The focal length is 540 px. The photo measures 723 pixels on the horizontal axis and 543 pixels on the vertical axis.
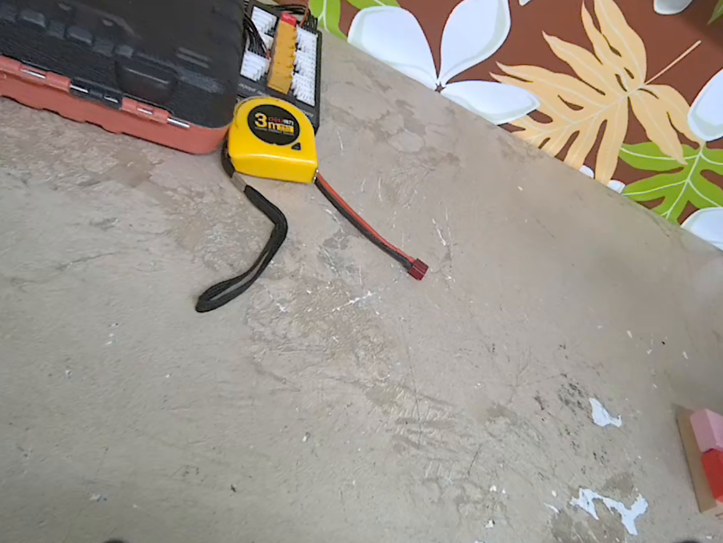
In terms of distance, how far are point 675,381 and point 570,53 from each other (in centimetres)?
33.9

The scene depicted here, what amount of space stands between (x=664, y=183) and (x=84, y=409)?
0.69m

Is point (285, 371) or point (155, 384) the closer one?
point (155, 384)

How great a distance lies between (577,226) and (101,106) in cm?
43.5

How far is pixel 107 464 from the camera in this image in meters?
0.23

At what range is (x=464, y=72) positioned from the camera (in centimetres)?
59.9

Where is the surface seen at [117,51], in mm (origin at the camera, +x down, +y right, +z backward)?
(-109, -128, -295)

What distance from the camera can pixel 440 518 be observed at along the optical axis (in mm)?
278

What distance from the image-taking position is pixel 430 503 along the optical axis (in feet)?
0.92

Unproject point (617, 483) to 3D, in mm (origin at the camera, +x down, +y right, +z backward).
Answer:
(132, 172, -347)

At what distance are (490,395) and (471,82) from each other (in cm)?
38.3

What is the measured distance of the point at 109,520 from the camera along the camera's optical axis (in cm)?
21.7

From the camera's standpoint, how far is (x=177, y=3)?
341mm

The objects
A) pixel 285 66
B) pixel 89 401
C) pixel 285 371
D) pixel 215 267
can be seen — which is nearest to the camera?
pixel 89 401

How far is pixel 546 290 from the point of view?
444mm

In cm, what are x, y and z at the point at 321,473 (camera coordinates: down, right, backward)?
(9.2, -1.8, -26.5)

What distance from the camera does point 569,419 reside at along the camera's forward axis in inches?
14.35

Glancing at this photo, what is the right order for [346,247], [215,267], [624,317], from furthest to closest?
[624,317] > [346,247] > [215,267]

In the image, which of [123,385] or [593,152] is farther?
[593,152]

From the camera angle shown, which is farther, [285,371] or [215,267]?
[215,267]

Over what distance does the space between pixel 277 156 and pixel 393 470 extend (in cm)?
19.4

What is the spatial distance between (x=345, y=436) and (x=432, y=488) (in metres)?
0.05

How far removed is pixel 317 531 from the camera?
24.8 cm
